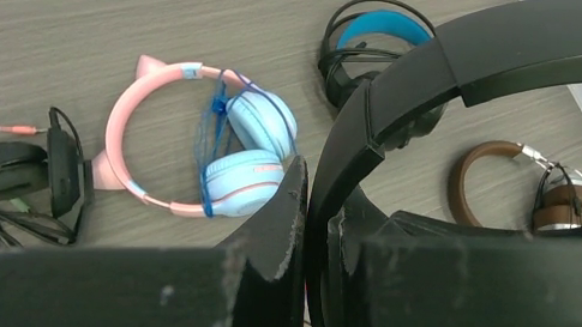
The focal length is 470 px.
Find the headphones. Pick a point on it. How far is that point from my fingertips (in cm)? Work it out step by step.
Where the fingertips would meet: at (321, 168), depth ≈ 14.9 cm
Headphones: at (239, 182), depth ≈ 48.1 cm
Ahead = object depth - fingertip depth = 48.1 - 14.9 = 33.2 cm
Right of the fingertips ≈ -9.1 cm
Down from the fingertips ≈ 5.6 cm
Distance = √(ahead² + right² + down²) = √(33.2² + (-9.1)² + 5.6²) = 34.9 cm
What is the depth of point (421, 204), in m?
0.614
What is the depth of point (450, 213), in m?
0.620
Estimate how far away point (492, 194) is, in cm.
65.0
